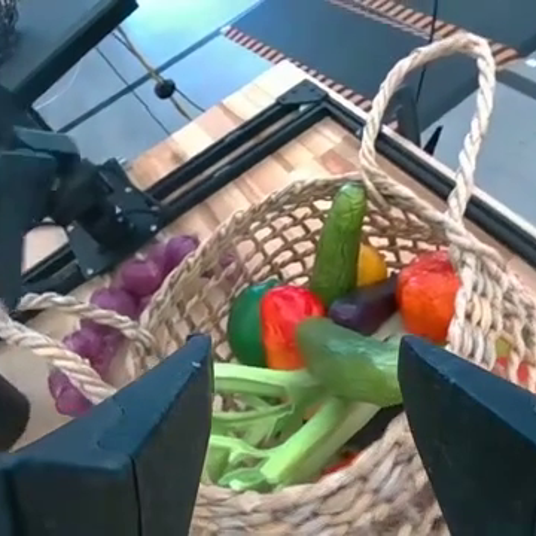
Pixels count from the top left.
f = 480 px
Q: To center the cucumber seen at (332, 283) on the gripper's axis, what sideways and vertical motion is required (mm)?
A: right: 46 mm, down: 100 mm
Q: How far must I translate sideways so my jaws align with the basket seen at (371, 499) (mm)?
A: right: 40 mm
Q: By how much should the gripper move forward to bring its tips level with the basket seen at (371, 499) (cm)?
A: 7.9 cm
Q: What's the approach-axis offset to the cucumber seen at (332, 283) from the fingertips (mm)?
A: 285 mm
